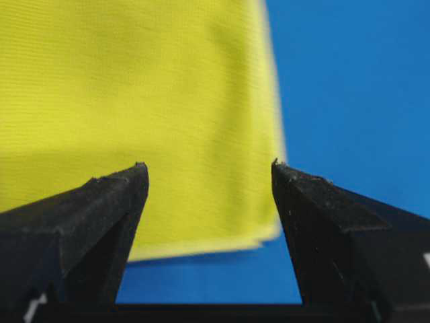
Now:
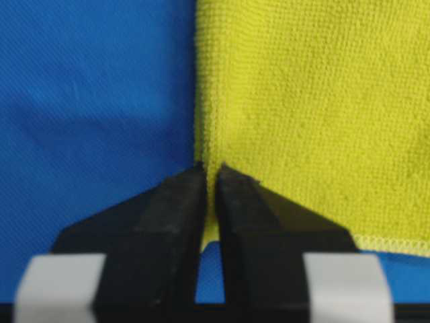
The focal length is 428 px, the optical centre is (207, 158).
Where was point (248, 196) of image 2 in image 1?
on the gripper
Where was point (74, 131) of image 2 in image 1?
out of view
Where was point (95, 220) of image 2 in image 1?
on the gripper
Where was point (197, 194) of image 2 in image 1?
on the gripper
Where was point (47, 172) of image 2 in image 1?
out of view
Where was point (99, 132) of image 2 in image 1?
out of view
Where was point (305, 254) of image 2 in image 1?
on the gripper
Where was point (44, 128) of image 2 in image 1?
out of view
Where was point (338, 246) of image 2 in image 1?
on the gripper
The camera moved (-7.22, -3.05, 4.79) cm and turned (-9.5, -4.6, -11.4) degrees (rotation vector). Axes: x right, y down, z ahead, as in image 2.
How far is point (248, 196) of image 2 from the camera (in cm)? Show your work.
In image 1: it moves with the camera, so can't triangulate
Estimated depth ≈ 11.8 cm
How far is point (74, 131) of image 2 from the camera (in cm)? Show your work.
In image 1: out of view, so can't triangulate
Estimated depth ≈ 16.3 cm
